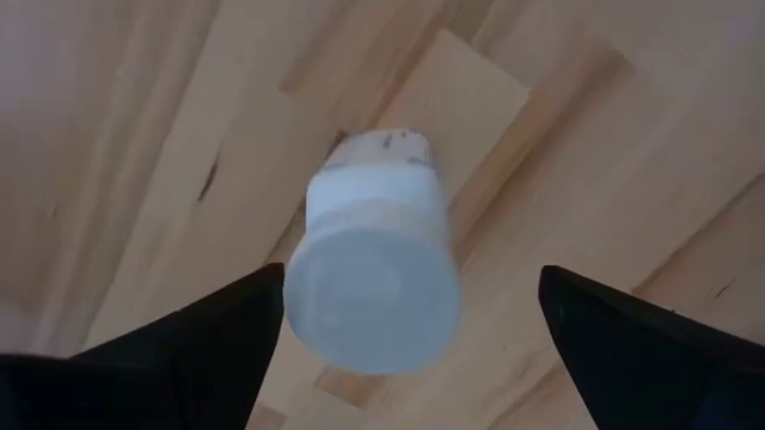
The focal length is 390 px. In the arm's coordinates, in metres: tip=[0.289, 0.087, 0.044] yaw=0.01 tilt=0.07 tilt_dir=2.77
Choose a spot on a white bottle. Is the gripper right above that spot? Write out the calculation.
White bottle: at (373, 280)
Where the gripper would land: (420, 285)
Offset right in the picture ≈ -0.011 m
Offset up in the picture ≈ 0.013 m
Picture right, in the arm's axes = (cos(yaw), sin(yaw)) = (cos(0.01), sin(0.01)) = (1.000, 0.010)
Picture up, in the arm's axes = (-sin(yaw), cos(yaw)) = (-0.010, 1.000)
Move = offset right · picture right + offset up · picture up = -0.011 · (1.000, 0.010) + 0.013 · (-0.010, 1.000) = (-0.011, 0.013) m
New position = tip + move = (0.289, 0.087) + (-0.011, 0.013) = (0.278, 0.100) m
Length of the move = √((-0.011)² + 0.013²) = 0.017 m
Lined up (within 0.02 m)? 0.017 < 0.02, so yes
